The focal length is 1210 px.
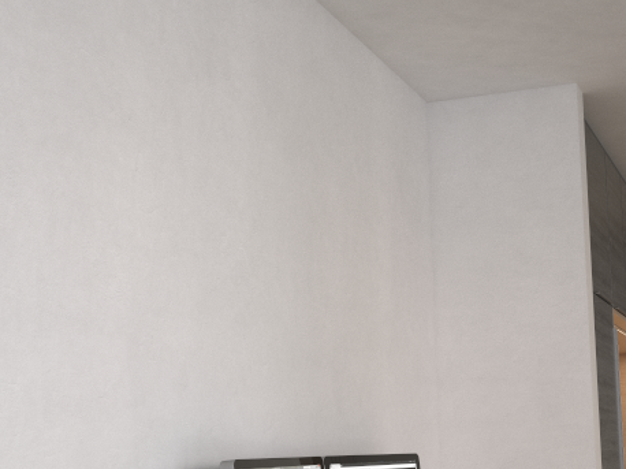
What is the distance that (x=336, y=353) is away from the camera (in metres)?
3.75

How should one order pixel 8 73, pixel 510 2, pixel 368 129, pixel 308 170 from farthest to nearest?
pixel 368 129, pixel 510 2, pixel 308 170, pixel 8 73

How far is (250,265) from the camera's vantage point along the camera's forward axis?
10.5 feet

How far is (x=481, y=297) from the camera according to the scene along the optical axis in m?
4.80

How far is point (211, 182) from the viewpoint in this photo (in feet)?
9.89

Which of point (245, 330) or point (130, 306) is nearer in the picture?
point (130, 306)

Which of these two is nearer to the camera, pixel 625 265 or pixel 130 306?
pixel 130 306

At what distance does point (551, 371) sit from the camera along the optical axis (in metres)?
4.65

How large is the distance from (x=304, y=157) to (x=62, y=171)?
134 centimetres

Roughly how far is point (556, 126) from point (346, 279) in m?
1.36

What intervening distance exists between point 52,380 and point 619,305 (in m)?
3.81

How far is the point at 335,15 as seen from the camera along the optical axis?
3.99 m

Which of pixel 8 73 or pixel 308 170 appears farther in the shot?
pixel 308 170

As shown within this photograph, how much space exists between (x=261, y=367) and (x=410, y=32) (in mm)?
1488

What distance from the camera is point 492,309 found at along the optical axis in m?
4.77

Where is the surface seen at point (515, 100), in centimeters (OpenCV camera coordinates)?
(80, -53, 487)

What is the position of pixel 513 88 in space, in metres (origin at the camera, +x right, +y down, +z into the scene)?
(0.79, -0.57, 4.84)

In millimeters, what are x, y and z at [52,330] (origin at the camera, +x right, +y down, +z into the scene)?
(-497, 183, 2295)

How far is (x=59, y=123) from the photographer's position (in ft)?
7.83

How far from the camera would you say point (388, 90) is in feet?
14.8

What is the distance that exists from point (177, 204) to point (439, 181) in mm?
2266

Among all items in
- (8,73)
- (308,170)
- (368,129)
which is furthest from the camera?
(368,129)

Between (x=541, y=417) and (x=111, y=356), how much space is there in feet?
8.36
